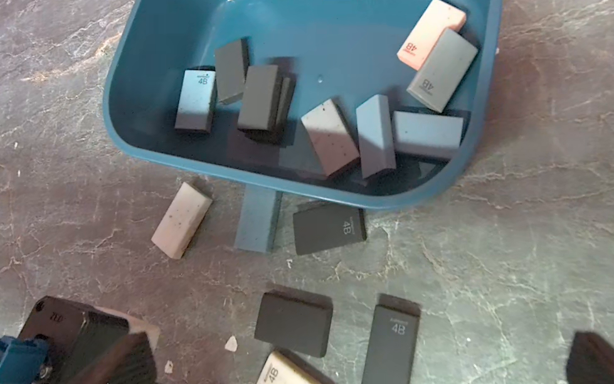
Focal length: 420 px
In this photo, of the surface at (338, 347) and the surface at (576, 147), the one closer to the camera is the surface at (576, 147).
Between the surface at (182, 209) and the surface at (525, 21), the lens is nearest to the surface at (525, 21).
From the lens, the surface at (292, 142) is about 29.6 centimeters away.
